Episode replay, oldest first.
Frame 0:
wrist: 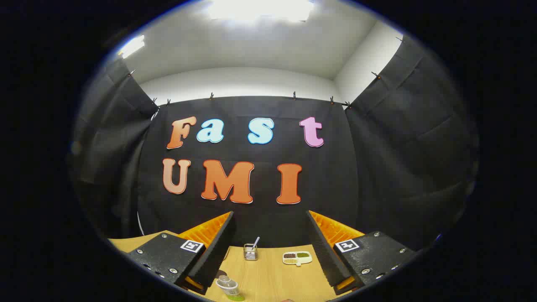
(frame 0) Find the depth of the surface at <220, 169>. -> 788 mm
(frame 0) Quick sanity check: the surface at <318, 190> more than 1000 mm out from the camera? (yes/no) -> no
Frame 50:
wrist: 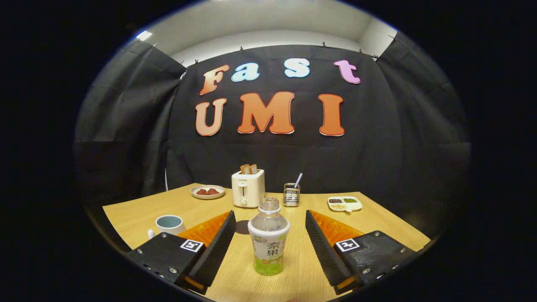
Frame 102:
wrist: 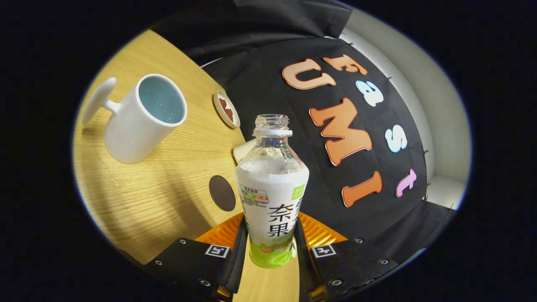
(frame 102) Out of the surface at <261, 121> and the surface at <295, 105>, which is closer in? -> the surface at <261, 121>
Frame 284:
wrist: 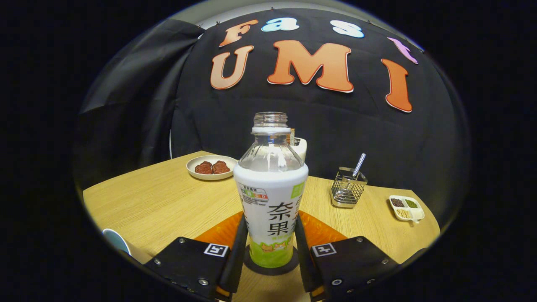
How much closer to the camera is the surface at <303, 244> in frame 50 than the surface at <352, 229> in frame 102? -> 332 mm
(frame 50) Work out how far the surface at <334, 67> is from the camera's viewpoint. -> 663 mm
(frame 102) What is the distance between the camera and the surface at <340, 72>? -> 643 mm
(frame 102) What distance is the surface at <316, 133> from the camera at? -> 620 mm
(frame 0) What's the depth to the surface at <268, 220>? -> 701 mm
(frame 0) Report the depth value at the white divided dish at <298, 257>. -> 511 mm
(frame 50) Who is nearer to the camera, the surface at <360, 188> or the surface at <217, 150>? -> the surface at <360, 188>
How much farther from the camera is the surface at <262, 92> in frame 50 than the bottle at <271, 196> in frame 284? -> 663 mm
